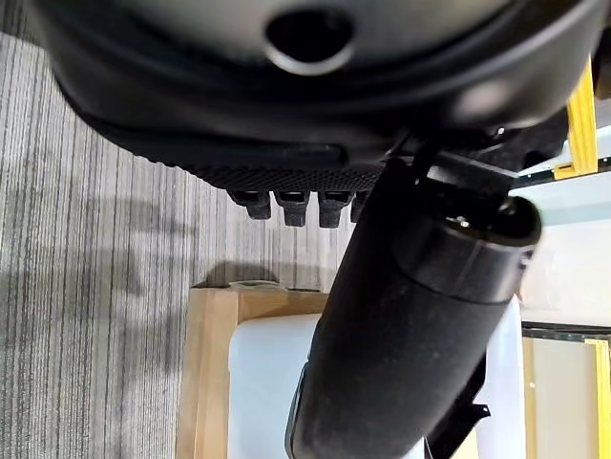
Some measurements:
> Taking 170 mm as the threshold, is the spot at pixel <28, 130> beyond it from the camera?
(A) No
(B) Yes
(B)
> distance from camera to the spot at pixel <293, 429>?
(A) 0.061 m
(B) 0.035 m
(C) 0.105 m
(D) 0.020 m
(C)
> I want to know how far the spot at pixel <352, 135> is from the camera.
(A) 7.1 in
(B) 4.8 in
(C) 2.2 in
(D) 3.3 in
(C)
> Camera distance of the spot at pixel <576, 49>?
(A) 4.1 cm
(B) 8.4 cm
(A)
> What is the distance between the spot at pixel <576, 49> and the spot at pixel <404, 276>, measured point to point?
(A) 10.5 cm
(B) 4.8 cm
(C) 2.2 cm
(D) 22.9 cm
(B)
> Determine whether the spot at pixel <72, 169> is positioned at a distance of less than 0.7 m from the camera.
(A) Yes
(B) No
(A)
